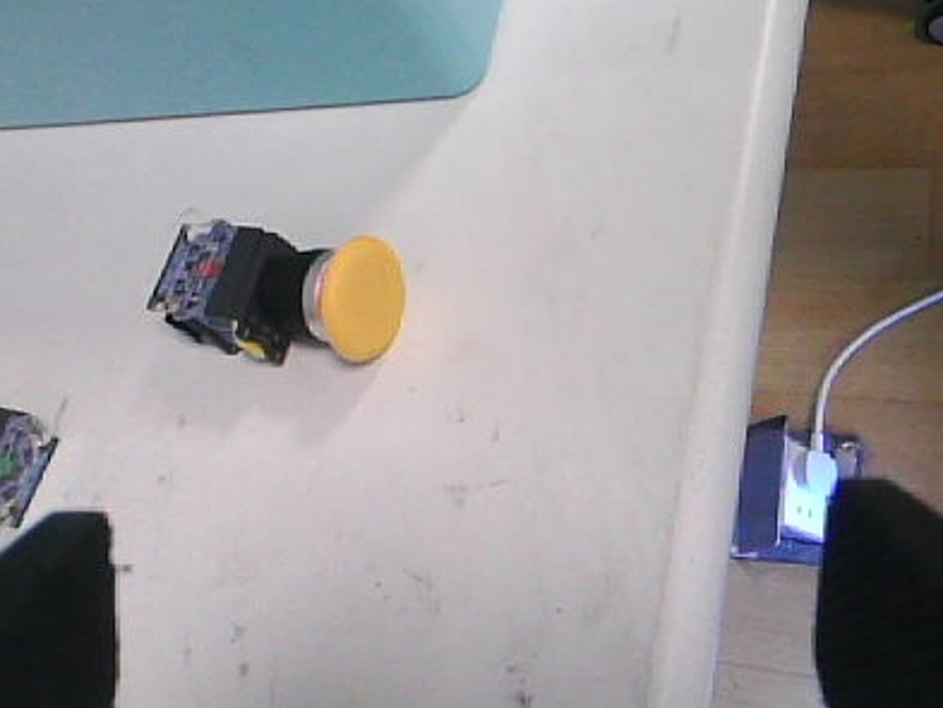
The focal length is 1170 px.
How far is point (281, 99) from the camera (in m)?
0.43
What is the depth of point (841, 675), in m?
0.10
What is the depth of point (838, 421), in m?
1.08
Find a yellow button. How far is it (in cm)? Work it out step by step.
Pixel: (358, 291)
Edge pixels: (361, 236), (361, 361)
Span in pixels = 361 - 236 = 125 px
True span ~ 3.7 cm
Depth = focal length * true span / span in pixels = 1170 * 3.7 / 125 = 34.6 cm
